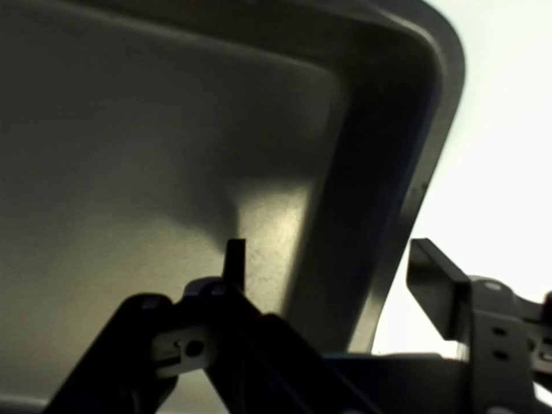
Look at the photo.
front-most of point column 501, row 141, point column 188, row 185 - point column 188, row 185
measured depth of point column 25, row 383 - 19.8 centimetres
sensor-to-point column 374, row 248 distance - 13.5 centimetres
depth of point column 267, row 173 - 17.4 centimetres
point column 377, row 121 camera depth - 14.5 centimetres
